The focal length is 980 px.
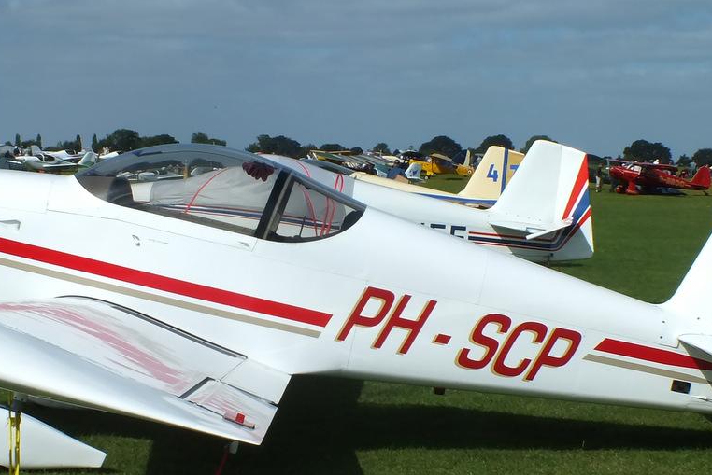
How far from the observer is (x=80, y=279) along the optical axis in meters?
5.73

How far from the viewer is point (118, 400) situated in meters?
3.58

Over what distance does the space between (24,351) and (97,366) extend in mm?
414

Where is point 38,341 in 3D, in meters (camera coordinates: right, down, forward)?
(-1.34, 0.44, 4.08)

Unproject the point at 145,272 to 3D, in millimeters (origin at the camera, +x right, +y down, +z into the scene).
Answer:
(-1230, 208, 5670)

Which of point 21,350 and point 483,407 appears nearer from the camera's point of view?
point 21,350

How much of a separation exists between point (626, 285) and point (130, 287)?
10.1 m

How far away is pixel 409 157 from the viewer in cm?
6502

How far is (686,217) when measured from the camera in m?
30.5

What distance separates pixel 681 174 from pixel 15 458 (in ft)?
165

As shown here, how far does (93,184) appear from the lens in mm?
5882

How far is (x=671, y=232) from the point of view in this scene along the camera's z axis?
24.5 m

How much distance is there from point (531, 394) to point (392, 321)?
96 cm

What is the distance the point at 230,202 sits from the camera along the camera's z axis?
225 inches

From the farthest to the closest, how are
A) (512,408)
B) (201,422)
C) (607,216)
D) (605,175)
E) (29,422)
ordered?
1. (605,175)
2. (607,216)
3. (512,408)
4. (29,422)
5. (201,422)

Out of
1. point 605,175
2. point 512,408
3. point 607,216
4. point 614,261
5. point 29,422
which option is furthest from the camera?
point 605,175

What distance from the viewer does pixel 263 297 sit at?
562 centimetres

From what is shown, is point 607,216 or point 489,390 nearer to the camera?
point 489,390

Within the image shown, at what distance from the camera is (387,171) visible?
47.9 m

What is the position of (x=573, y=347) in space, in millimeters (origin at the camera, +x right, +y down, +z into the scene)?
(1285, 653, 5770)

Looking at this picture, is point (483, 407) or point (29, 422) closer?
point (29, 422)

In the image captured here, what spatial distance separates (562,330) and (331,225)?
59.0 inches

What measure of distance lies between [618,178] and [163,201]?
43.5 metres
